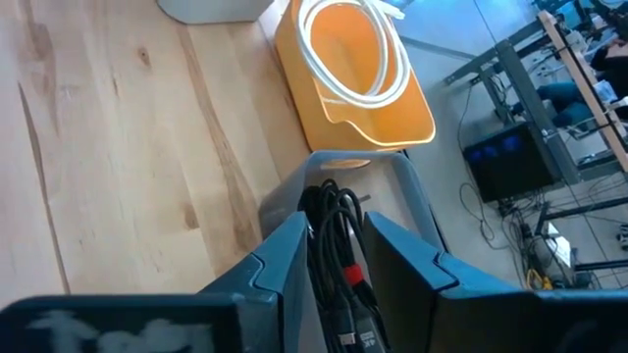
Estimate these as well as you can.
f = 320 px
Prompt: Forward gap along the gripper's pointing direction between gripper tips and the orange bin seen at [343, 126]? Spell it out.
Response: Nineteen centimetres.

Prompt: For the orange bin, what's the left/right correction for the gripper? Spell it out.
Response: Two centimetres right.

